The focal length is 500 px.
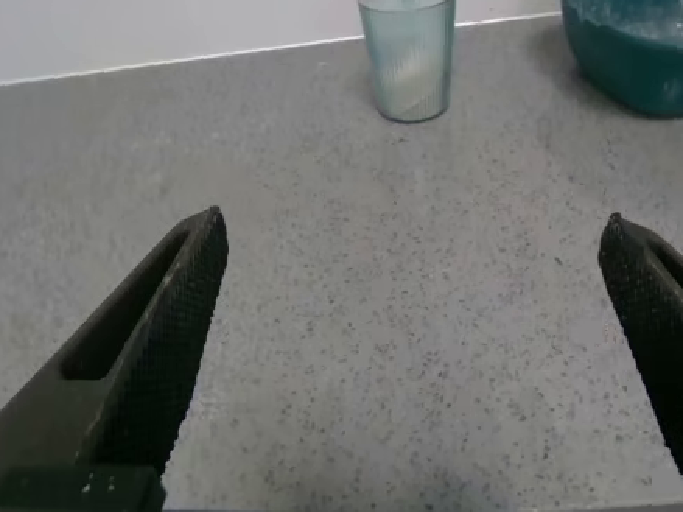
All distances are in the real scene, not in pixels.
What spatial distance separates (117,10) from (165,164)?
0.27 meters

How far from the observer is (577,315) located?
0.989 ft

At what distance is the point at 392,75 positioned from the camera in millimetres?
443

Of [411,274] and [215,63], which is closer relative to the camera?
[411,274]

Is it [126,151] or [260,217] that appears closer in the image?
[260,217]

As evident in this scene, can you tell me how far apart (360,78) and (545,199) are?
0.891 feet

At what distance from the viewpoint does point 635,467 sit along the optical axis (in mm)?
238

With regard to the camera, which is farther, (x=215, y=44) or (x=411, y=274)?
(x=215, y=44)

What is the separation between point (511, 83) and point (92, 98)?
0.48m

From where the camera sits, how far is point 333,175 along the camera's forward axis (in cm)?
43.7

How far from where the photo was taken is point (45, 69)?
670mm

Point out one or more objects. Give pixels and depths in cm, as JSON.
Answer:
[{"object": "cup", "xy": [406, 47], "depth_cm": 41.7}]

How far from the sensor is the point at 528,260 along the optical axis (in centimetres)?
33.7

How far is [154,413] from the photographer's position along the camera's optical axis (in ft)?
0.28

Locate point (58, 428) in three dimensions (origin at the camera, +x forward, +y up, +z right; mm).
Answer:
(69, -23, -37)

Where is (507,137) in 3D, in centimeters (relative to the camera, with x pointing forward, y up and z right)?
(43.7, 10.5, 14.8)

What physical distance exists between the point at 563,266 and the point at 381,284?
0.12m

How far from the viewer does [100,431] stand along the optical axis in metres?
0.07
